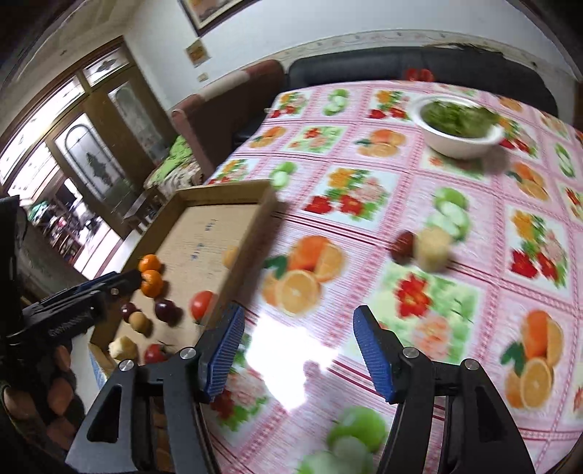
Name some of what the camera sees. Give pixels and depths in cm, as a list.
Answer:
- green fruit (358, 432): 11.8 cm
- dark red fruit (402, 246): 18.3 cm
- box (255, 226): 24.0 cm

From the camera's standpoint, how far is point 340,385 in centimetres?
14.6

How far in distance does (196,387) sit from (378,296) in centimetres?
15.8

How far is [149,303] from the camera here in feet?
0.829

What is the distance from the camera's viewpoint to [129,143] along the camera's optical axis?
210.5 cm

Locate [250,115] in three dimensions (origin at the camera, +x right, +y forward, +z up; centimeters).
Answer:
(-33.0, 133.4, 94.3)

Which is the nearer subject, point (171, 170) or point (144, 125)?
point (171, 170)

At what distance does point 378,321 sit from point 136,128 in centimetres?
345.8

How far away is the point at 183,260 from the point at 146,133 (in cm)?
325.1

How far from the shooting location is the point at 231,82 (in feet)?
3.681

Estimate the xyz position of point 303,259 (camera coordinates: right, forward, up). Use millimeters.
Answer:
(6, 229, -9)

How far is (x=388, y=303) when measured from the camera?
17.4cm

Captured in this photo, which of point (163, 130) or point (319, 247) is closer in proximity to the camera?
point (319, 247)

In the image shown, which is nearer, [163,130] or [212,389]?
[212,389]

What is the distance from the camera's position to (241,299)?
22.3 cm

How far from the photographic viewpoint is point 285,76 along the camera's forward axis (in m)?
1.340

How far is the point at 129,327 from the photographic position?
238 mm

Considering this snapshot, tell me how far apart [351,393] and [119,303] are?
0.333 meters
